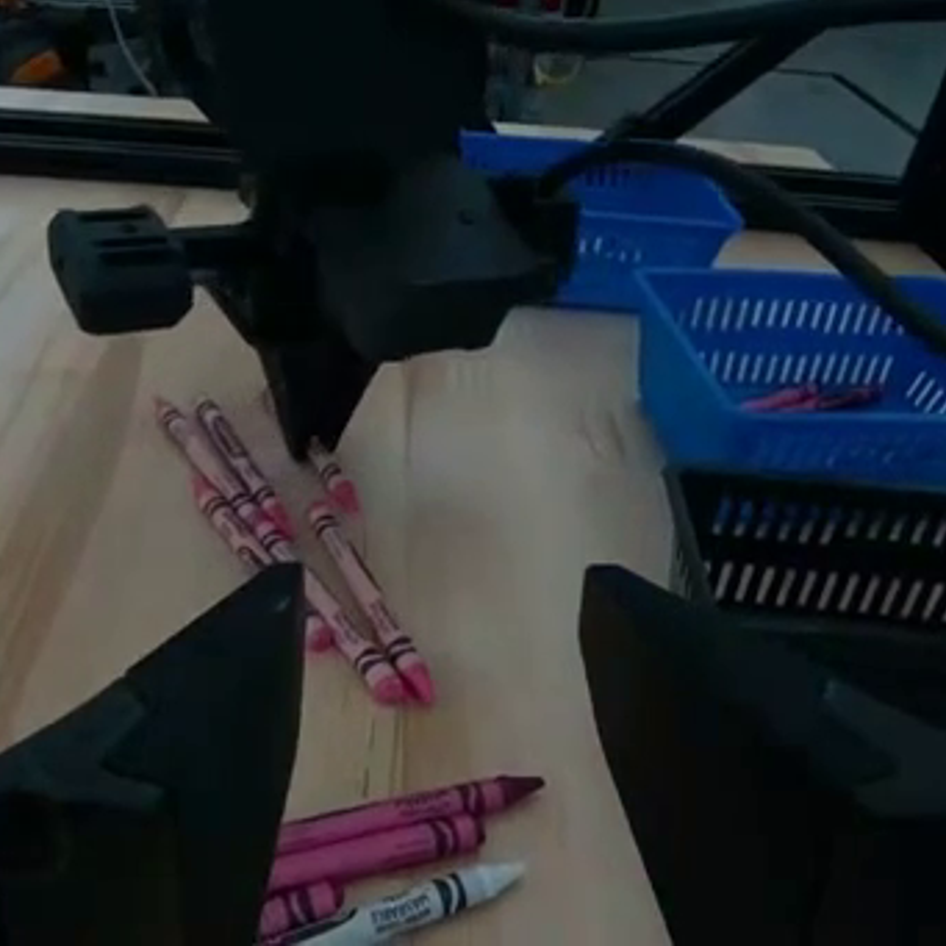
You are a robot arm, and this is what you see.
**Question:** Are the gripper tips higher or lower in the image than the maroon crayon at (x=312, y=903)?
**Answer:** Higher.

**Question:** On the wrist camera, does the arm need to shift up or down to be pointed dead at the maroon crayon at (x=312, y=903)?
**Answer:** Down.

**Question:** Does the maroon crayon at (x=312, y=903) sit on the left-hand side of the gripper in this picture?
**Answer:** Yes.

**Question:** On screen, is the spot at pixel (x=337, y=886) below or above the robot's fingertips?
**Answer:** Below.

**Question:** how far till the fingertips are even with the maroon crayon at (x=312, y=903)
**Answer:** 6.6 cm.

